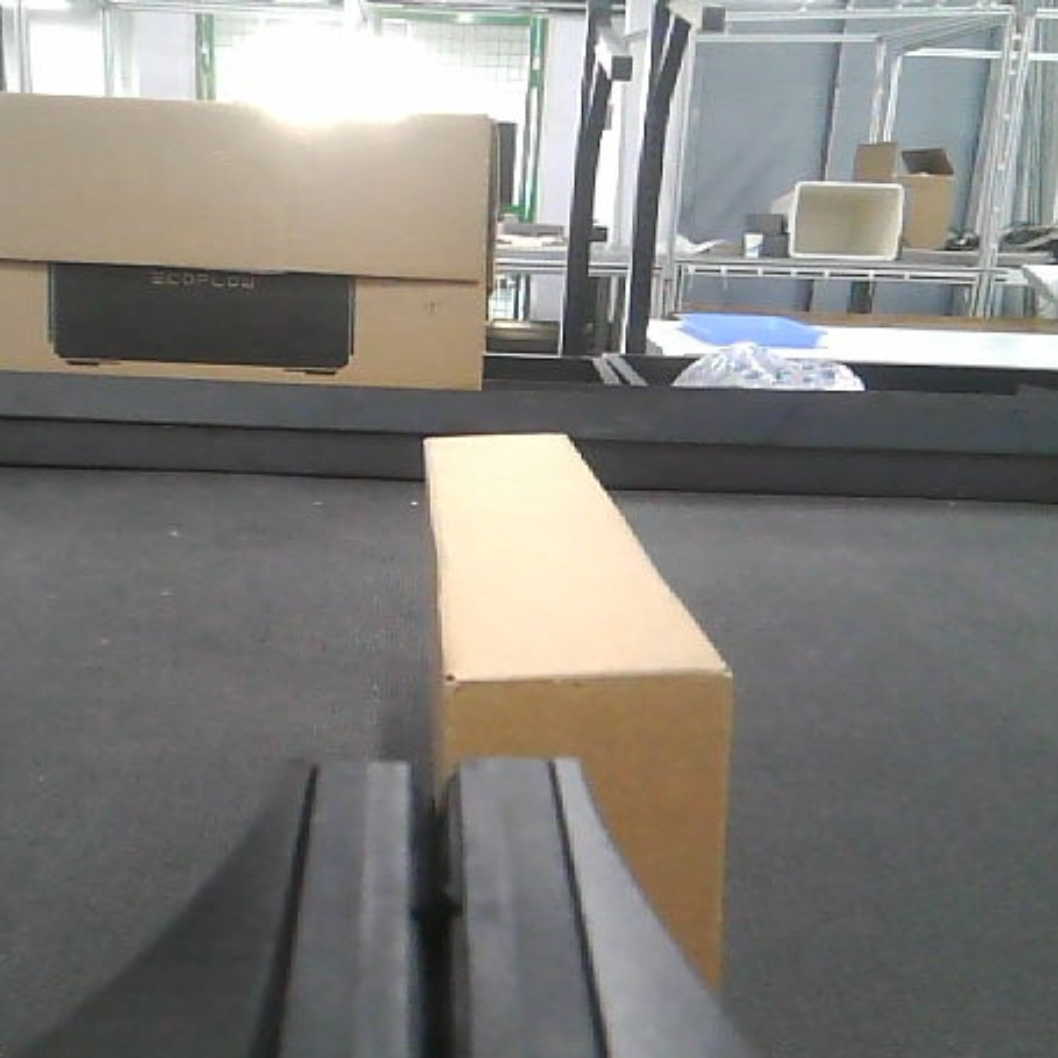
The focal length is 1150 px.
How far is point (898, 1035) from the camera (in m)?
0.35
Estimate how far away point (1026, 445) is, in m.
0.95
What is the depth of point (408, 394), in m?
0.94
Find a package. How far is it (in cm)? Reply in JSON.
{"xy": [566, 615], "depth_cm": 26.3}
